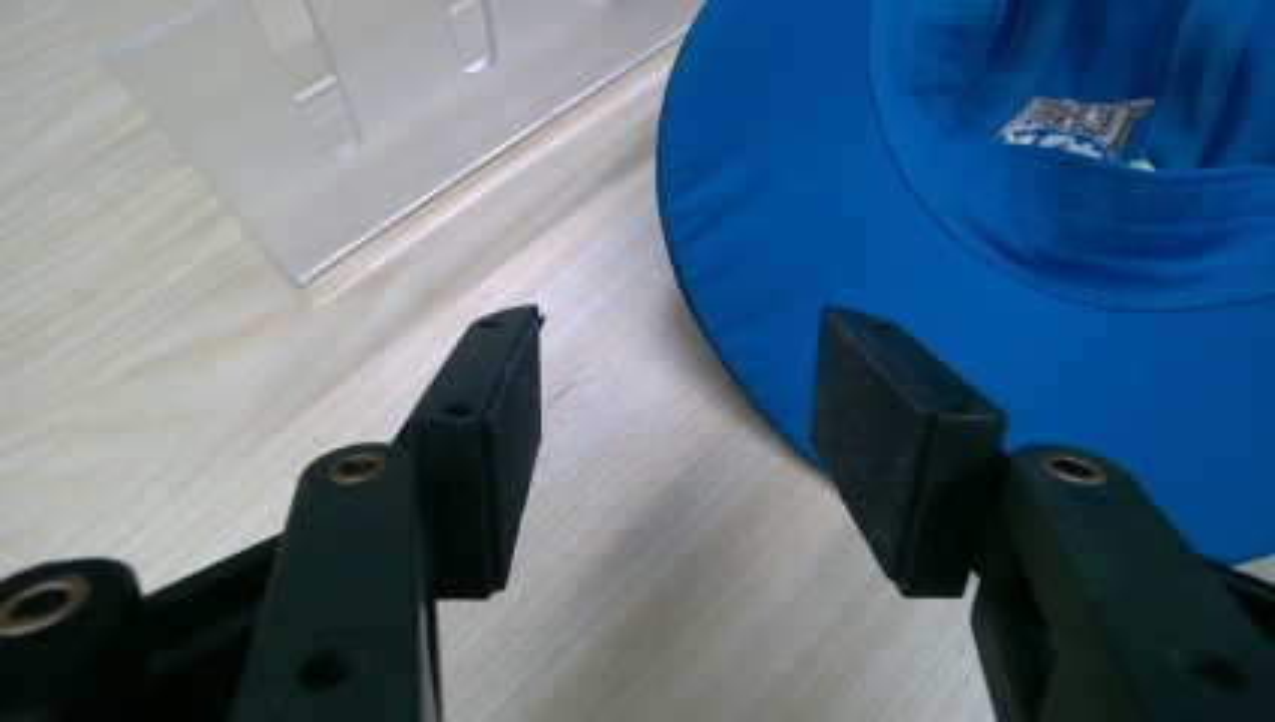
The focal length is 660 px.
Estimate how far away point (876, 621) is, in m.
0.12
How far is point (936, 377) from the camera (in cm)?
7.6
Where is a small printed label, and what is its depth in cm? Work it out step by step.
Location: (1087, 127)
Opposite edges: (1006, 127), (1132, 130)
Size in pixels = √((1132 − 1006)² + (130 − 127)²) = 126 px
Physical size ≈ 2.9 cm
Distance from the camera = focal length × physical size ÷ size in pixels = 660 × 2.9 ÷ 126 = 15.2 cm
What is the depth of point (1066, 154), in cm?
14.7
